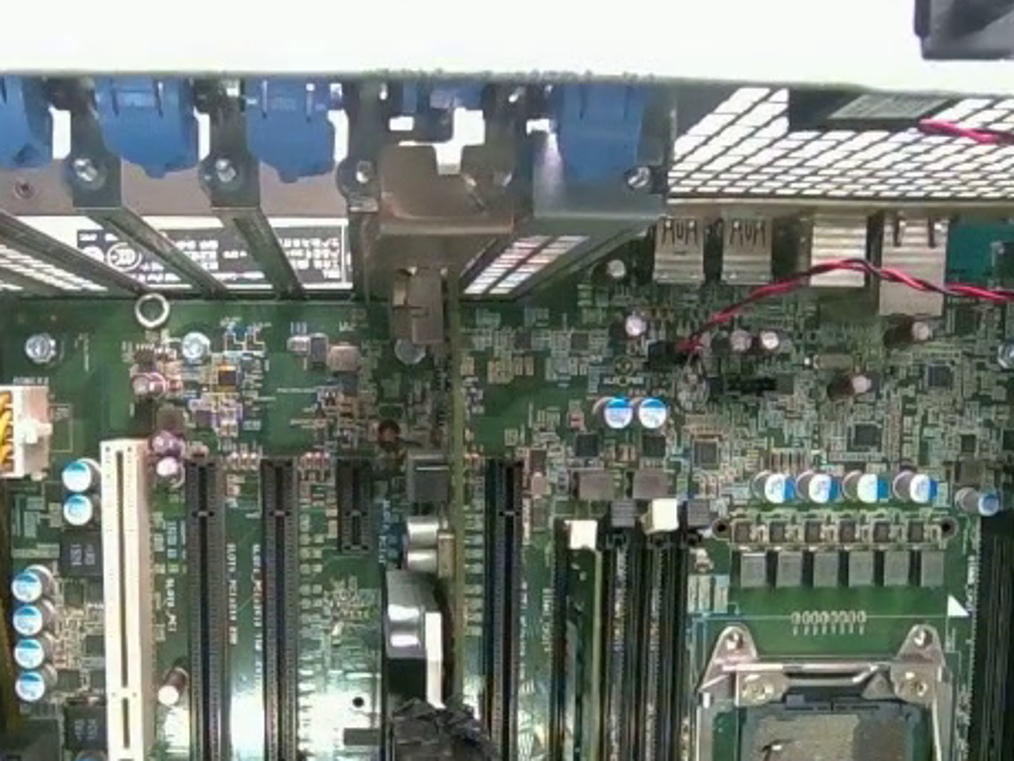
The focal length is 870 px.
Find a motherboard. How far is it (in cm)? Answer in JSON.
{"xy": [691, 534], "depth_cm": 22.9}
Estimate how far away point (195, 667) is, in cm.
23.9
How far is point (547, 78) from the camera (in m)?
0.089
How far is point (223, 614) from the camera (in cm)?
24.0
